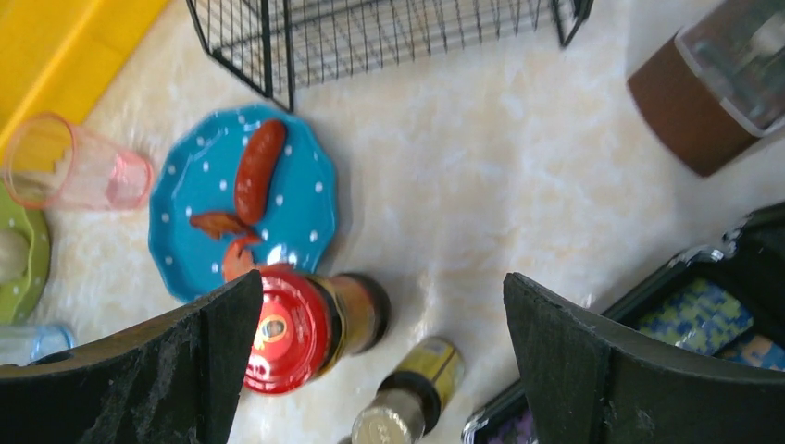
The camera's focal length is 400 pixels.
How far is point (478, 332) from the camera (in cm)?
31.3
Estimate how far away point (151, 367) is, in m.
0.08
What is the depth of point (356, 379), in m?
0.34
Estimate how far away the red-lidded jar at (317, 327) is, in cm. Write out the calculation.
True size ≈ 5.4 cm
Endpoints: (316, 377), (320, 277)
Size in the image = sqrt((320 - 316)^2 + (377 - 277)^2) = 100 px
Depth = focal length * true size / size in the image = 400 * 5.4 / 100 = 21.6 cm
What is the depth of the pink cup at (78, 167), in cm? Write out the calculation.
True size ≈ 7.0 cm
Endpoints: (60, 208), (95, 134)
Size in the image = sqrt((95 - 60)^2 + (208 - 134)^2) = 82 px
Depth = focal length * true size / size in the image = 400 * 7.0 / 82 = 34.1 cm
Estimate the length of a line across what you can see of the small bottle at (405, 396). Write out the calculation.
True size ≈ 3.5 cm
Endpoints: (383, 380), (438, 419)
Size in the image = sqrt((438 - 383)^2 + (419 - 380)^2) = 67 px
